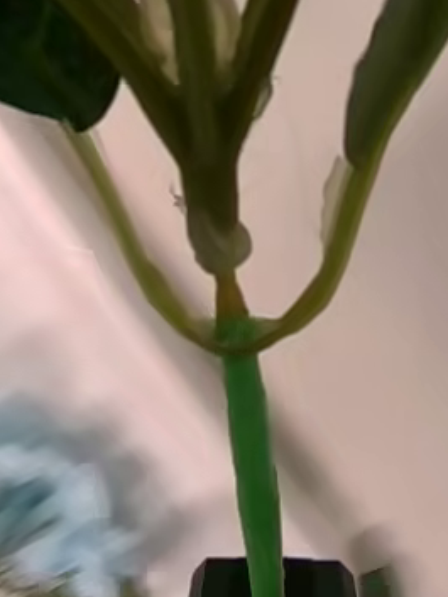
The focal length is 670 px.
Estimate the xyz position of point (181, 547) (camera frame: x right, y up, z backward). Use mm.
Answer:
(-24, -142, -395)

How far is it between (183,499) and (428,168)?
22.6cm

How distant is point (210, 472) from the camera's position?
373mm

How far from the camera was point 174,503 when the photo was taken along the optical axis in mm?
388

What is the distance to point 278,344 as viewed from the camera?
348 mm

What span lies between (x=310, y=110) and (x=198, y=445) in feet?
0.62

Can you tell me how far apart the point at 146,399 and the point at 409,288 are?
157 mm

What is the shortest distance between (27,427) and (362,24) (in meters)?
0.29

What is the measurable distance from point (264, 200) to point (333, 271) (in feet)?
0.16

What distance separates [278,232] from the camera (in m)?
0.33

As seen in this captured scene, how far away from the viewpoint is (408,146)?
0.30 metres

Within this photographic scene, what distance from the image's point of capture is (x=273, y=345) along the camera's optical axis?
1.146 feet

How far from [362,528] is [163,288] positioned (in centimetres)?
16.9

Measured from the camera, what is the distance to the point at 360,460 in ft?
1.16

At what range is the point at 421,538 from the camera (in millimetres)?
356

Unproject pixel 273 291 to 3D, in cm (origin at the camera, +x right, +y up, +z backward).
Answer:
(2.5, 0.4, -34.0)

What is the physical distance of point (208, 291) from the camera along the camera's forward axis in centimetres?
34.9

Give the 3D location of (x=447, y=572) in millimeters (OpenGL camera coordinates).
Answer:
(120, -147, -358)
